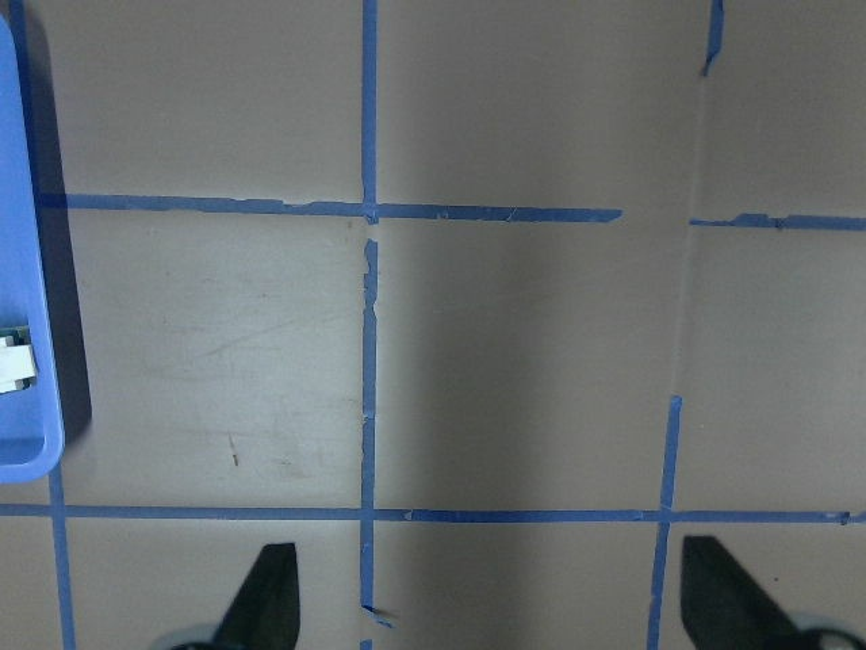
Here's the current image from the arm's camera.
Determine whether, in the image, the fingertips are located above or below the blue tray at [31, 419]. below
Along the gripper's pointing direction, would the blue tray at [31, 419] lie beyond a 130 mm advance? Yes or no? yes
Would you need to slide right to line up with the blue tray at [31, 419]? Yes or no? no
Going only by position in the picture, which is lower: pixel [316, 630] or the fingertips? pixel [316, 630]
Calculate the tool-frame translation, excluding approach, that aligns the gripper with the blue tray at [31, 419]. left by 319 mm, down by 46 mm
